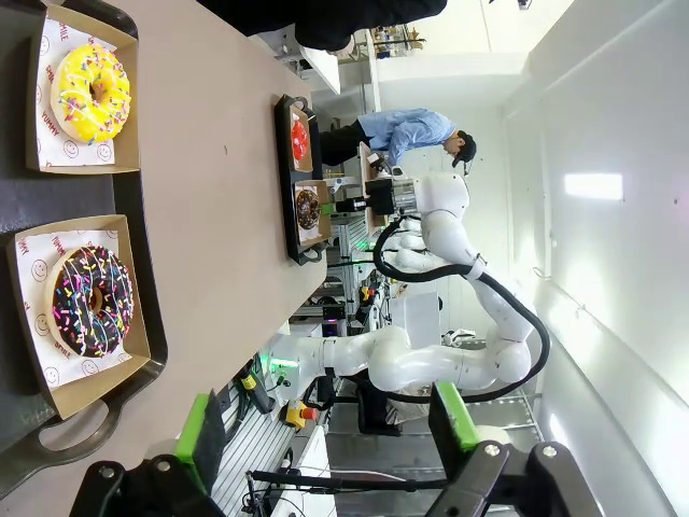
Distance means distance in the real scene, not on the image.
Between the spot at pixel x=497, y=114 and the spot at pixel x=107, y=27, the distance is 513.0 cm.
The segment joining the spot at pixel x=139, y=257 and the spot at pixel x=319, y=260 has a length of 68.3 cm.
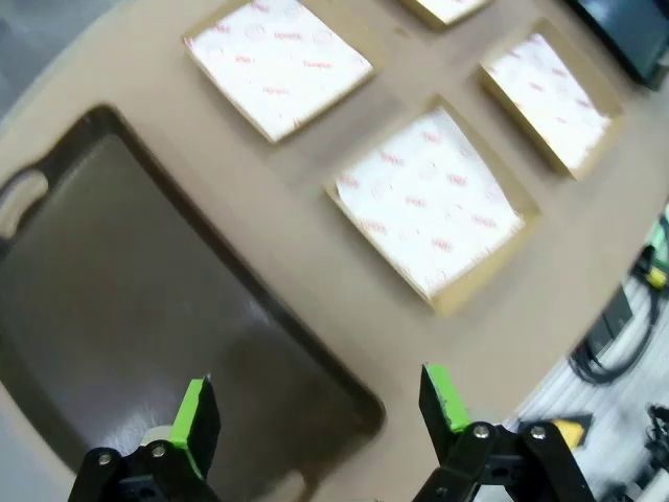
Between the spot at pixel x=67, y=470 and the spot at pixel x=524, y=304, the distance is 50.3 cm.
The segment joining the spot at pixel x=181, y=331 and the spot at pixel x=429, y=271 has a length of 21.7 cm.
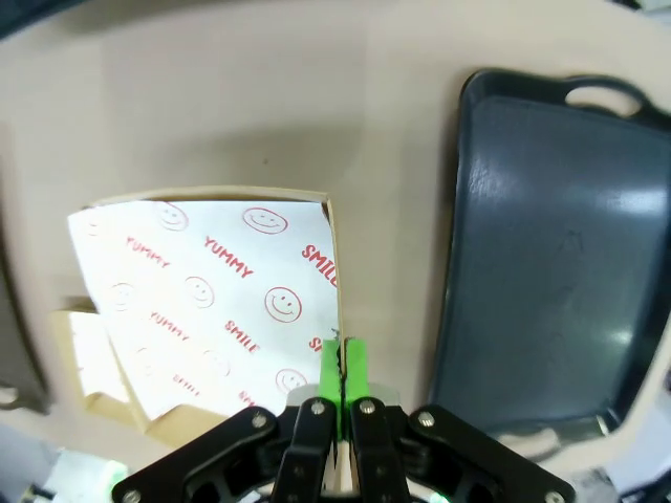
Between the spot at pixel x=666, y=328 and the spot at pixel x=51, y=422, the distance is 83.4 cm.
The segment joining the spot at pixel x=620, y=50 and the spot at pixel x=63, y=371 has a length of 70.4 cm.
